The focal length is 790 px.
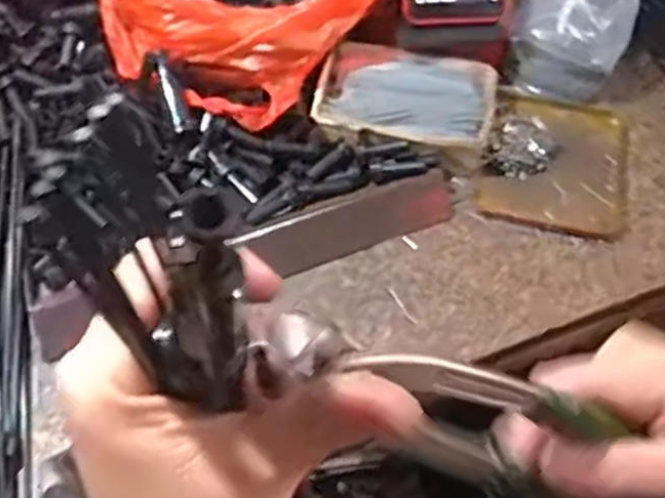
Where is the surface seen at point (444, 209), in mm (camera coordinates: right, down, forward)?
(81, -29, 569)

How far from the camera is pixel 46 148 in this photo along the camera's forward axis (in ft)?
1.773

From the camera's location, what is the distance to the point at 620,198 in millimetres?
570

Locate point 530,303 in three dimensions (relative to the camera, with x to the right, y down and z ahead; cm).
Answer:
(13.0, 3.6, 52.4)

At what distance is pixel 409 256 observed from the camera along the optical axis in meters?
0.543

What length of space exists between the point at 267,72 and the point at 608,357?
1.155 ft

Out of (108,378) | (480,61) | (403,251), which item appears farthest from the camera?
(480,61)

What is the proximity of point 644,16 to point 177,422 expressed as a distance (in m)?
0.580

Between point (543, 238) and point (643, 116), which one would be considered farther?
point (643, 116)

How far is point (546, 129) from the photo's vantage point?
59.2cm

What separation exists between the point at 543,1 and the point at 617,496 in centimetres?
42.7

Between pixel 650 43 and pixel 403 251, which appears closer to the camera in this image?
pixel 403 251

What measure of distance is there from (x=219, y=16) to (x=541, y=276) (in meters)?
0.287

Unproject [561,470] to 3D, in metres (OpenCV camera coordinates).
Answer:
(0.078, 0.075, 0.273)

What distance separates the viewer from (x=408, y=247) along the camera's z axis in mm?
546

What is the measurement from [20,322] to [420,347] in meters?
0.254

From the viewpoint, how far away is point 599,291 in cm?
52.5

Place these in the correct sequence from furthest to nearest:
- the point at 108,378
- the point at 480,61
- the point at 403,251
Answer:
1. the point at 480,61
2. the point at 403,251
3. the point at 108,378

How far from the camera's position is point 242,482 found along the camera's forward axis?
0.694 feet

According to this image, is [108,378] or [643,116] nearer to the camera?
[108,378]

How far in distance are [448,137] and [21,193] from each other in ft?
0.983

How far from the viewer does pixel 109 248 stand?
0.542 meters

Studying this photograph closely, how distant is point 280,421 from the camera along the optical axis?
0.207 meters
